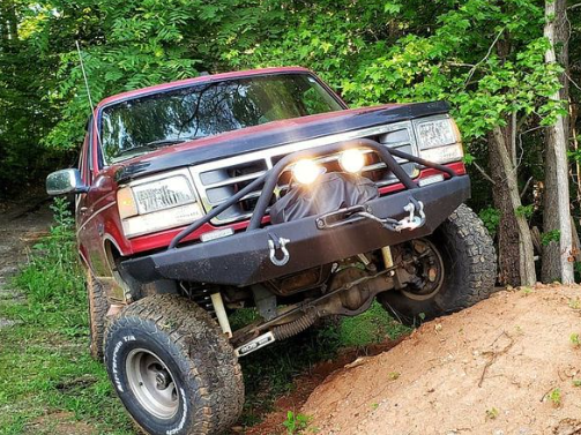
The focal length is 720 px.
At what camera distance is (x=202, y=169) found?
3.86m

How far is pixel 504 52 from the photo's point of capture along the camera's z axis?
406 inches

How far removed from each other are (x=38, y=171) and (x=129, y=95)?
17.0 meters

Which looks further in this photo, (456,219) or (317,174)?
(456,219)

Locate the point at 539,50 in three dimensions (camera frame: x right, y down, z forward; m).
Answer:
(2.86, -1.92, 8.18)

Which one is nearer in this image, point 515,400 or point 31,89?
point 515,400

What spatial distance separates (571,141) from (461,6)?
5.62 meters

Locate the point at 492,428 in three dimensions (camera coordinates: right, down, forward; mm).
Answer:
(960, 1003, 3387)

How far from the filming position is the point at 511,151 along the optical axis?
36.1 feet

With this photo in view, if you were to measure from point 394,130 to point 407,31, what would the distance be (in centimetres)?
665

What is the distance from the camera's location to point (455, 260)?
4.88 m

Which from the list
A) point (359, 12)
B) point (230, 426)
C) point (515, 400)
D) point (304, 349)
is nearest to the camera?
point (515, 400)

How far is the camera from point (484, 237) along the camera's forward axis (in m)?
4.83

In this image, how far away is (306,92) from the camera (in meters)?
5.69

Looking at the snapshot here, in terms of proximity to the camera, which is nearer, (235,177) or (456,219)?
(235,177)

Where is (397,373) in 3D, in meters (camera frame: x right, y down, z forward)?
(0.66, 0.95, 4.38)

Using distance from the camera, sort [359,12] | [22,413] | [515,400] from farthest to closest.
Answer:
[359,12], [22,413], [515,400]

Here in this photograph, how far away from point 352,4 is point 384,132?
6328 millimetres

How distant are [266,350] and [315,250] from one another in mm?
2640

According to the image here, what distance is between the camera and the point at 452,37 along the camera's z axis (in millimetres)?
8207

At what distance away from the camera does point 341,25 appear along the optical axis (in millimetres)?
9371

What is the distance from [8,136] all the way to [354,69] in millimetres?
12015

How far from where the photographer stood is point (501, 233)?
37.5 feet
